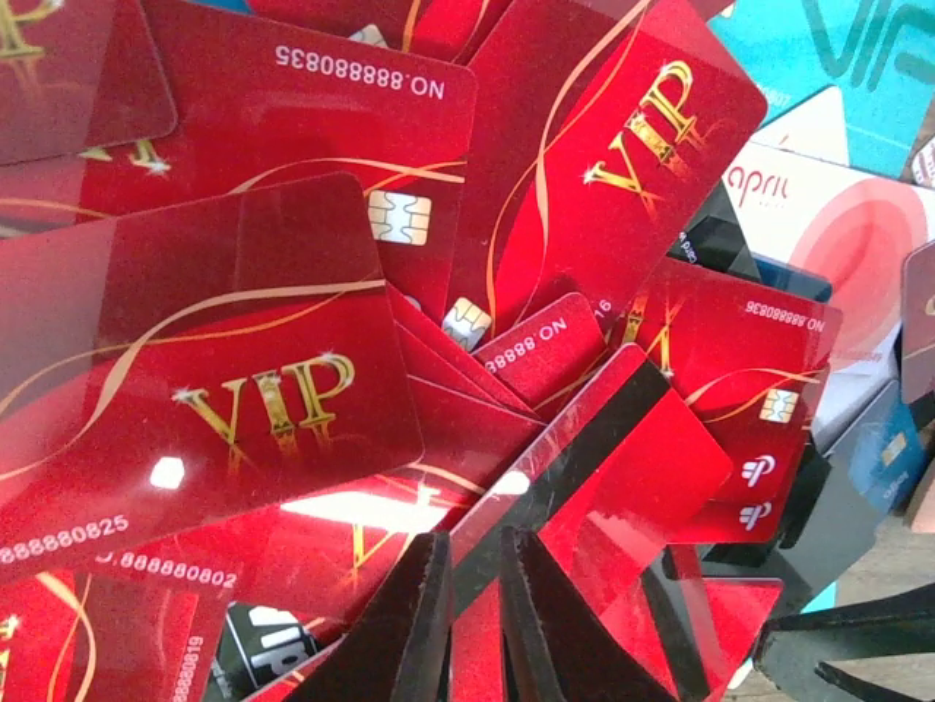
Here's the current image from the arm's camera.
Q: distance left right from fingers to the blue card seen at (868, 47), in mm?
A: 92 millimetres to the right
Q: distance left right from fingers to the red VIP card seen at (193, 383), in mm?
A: 47 millimetres to the left
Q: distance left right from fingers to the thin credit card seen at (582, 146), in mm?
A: 20 millimetres to the right
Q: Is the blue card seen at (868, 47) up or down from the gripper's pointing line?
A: up
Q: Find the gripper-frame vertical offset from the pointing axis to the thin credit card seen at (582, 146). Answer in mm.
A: 62 millimetres up
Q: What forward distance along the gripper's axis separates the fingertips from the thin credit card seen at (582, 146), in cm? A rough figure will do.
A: 4 centimetres
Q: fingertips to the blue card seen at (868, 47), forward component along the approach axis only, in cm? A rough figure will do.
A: 8 centimetres
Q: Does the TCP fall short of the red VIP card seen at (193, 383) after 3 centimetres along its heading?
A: no
